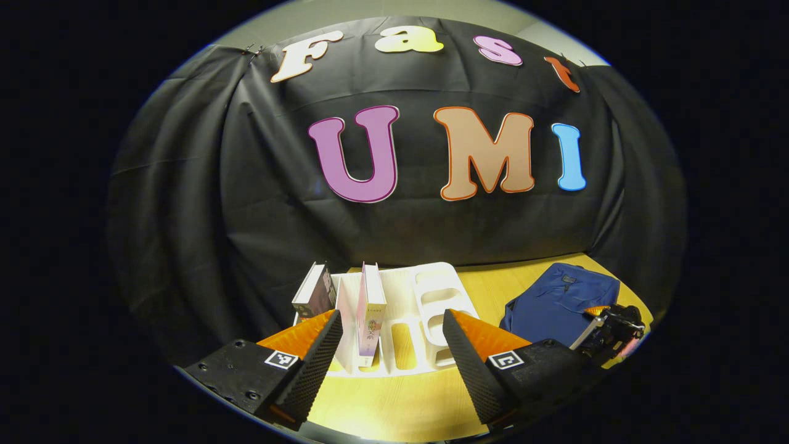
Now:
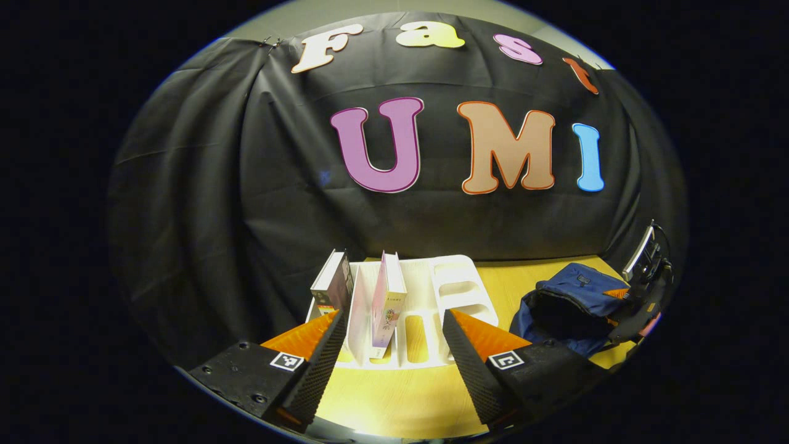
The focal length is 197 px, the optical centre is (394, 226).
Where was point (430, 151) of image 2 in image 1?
[407, 159]
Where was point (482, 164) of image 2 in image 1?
[460, 170]
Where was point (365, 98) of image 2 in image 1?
[342, 107]
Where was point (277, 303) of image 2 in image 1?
[263, 314]
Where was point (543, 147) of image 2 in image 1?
[522, 149]
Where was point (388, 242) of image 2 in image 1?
[370, 252]
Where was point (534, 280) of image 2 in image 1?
[518, 283]
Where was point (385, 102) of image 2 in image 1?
[361, 111]
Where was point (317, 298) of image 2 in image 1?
[299, 311]
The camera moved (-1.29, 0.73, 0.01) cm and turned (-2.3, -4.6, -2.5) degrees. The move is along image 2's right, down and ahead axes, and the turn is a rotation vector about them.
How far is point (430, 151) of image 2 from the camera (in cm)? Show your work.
In image 1: (407, 159)
Lens distortion: too large to triangulate
Estimated depth: about 48.4 cm
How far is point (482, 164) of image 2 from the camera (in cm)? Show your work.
In image 1: (460, 170)
Lens distortion: too large to triangulate
Estimated depth: about 46.4 cm
